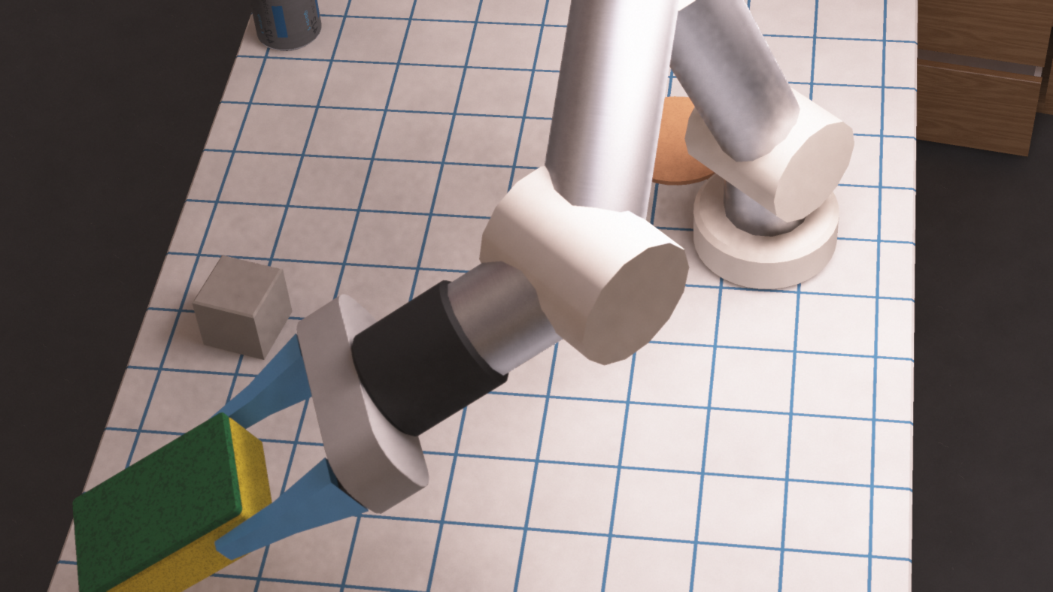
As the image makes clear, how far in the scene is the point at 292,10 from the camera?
154.9cm

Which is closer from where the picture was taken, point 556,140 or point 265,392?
point 556,140

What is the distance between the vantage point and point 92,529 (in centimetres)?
113.9

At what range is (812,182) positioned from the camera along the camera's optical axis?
132.4 centimetres

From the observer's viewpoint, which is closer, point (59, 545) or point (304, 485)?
point (304, 485)

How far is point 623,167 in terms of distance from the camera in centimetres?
105.4

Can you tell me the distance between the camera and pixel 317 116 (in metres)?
1.53

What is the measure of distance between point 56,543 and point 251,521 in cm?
115.5

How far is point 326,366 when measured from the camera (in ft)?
3.59

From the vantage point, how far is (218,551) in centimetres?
109.6

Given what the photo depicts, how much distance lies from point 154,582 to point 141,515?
1.53 inches

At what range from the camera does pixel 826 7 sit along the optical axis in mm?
1579

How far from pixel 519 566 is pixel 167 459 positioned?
0.24m

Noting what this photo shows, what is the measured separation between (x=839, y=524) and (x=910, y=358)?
0.484 feet

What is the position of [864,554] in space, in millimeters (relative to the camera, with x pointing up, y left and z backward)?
(-162, -212, -1229)

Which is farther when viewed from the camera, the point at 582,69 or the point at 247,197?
the point at 247,197

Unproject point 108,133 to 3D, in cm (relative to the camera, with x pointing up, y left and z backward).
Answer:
(21.7, 55.8, -261.7)

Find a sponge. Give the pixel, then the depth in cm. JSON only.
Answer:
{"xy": [170, 511], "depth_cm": 111.2}
